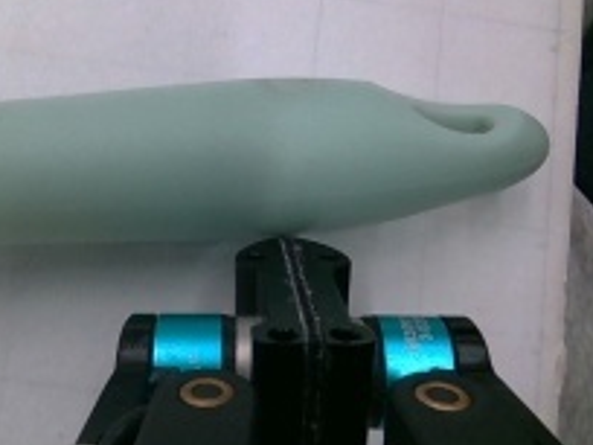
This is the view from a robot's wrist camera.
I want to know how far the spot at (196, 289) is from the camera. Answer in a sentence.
The camera is separated from the spot at (196, 289) by 11.1 centimetres.

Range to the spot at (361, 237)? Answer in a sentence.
Looking through the camera, the spot at (361, 237) is about 11.7 centimetres away.

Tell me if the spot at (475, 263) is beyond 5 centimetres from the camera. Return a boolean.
true

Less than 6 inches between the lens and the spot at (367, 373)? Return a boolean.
true

